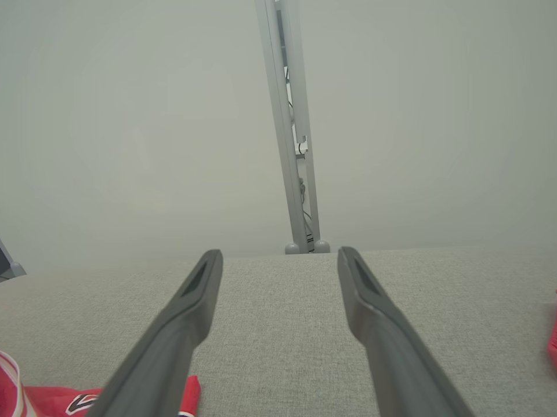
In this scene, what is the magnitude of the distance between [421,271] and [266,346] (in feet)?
0.65

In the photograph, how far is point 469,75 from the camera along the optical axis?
1.667 feet

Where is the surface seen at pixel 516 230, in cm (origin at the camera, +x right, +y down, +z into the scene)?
(50.6, 4.6, 59.8)

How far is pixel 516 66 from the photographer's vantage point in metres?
0.49

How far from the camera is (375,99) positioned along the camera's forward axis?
55.5 cm

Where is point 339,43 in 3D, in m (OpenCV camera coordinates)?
(0.115, -0.312, 0.529)

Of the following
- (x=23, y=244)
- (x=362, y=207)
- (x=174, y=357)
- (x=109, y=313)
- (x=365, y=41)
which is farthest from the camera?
(x=23, y=244)

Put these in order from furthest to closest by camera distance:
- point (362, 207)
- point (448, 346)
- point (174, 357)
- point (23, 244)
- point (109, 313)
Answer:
point (23, 244) → point (362, 207) → point (109, 313) → point (448, 346) → point (174, 357)

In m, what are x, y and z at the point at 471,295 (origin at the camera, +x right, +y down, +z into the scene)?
(0.193, 0.087, 0.282)

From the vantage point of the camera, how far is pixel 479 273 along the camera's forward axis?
0.31 m

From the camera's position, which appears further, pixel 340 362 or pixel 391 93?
pixel 391 93

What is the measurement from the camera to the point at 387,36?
50.9 cm

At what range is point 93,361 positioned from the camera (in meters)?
0.27

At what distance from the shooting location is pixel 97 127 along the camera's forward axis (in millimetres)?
658

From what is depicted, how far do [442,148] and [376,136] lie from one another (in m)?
0.13

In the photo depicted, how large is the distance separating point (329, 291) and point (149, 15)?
2.023 feet

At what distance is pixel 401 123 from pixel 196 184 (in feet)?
1.54

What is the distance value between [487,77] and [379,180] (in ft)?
0.86

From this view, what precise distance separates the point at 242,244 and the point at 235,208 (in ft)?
0.33

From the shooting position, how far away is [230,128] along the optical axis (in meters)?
0.62

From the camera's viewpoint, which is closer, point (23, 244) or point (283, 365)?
point (283, 365)

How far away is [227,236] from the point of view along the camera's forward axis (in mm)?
725
